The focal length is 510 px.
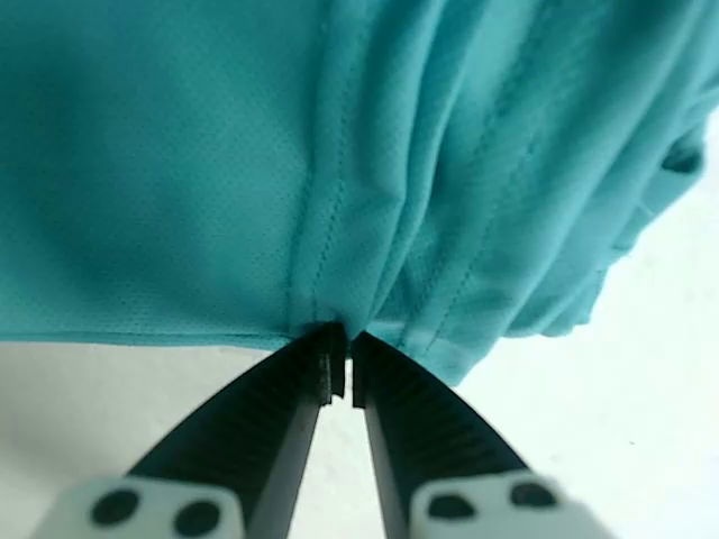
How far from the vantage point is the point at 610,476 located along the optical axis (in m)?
0.168

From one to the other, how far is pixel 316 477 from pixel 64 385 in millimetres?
88

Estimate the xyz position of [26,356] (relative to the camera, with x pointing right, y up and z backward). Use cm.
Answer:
(-10.4, -2.6, -15.4)

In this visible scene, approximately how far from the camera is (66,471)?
0.621 ft

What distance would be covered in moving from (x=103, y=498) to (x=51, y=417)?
0.395ft

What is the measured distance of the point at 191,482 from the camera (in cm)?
8.0

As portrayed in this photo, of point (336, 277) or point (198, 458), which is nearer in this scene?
point (198, 458)

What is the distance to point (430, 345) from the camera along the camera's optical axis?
5.27 inches

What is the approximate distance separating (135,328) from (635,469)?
0.520ft

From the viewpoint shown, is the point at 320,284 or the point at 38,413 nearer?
the point at 320,284

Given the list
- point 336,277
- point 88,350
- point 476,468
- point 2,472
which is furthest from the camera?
point 2,472

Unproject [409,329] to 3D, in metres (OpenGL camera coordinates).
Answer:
(0.010, -0.016, -0.132)

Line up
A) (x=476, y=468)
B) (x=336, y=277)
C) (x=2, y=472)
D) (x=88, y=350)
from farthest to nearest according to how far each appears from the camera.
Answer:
(x=2, y=472), (x=88, y=350), (x=336, y=277), (x=476, y=468)

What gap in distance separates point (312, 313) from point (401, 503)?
2.50 inches

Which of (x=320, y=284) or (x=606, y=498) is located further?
(x=606, y=498)

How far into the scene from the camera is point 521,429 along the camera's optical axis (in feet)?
0.516

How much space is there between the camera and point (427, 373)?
111 millimetres

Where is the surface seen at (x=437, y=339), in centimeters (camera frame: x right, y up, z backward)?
(1.7, -1.8, -13.2)

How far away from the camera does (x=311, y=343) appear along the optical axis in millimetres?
123

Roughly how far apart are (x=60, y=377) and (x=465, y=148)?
0.462 ft

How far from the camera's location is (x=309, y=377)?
10.9 cm

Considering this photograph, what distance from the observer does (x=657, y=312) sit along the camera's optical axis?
12.8cm

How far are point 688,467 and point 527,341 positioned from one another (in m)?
0.079
